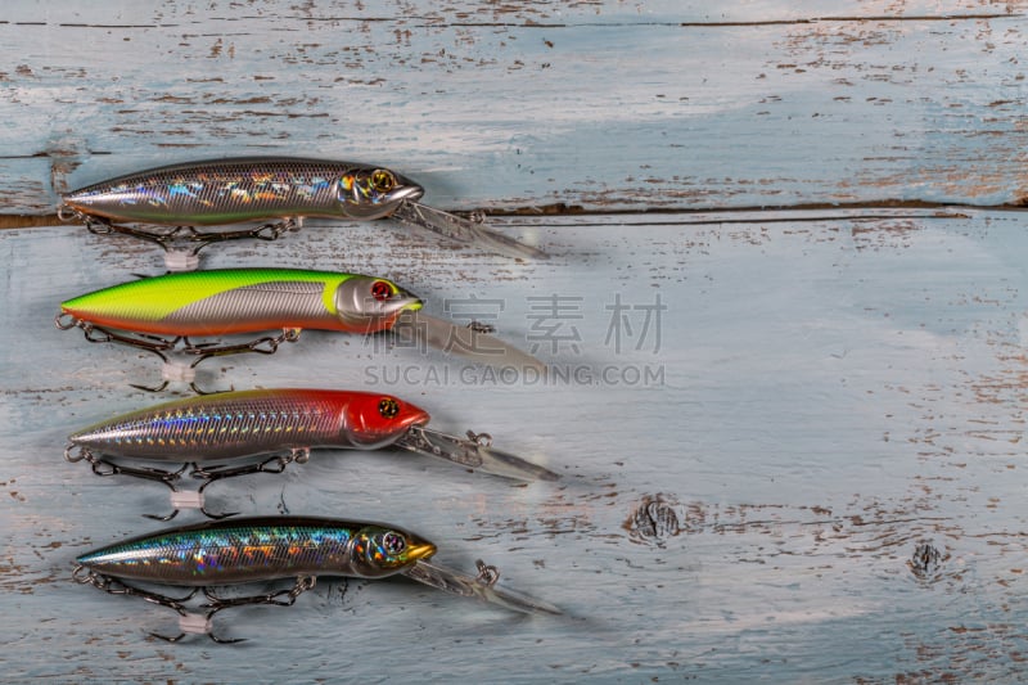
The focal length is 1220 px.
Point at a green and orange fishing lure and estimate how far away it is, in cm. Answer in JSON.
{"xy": [267, 311], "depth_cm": 37.1}
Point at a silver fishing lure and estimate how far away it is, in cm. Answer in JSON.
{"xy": [273, 563], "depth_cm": 37.1}
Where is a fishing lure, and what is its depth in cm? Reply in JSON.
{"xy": [273, 435], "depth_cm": 36.8}
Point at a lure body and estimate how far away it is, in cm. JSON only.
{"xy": [246, 193], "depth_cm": 37.1}
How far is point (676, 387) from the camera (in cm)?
38.9
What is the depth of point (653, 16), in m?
0.39
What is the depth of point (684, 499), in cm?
38.9
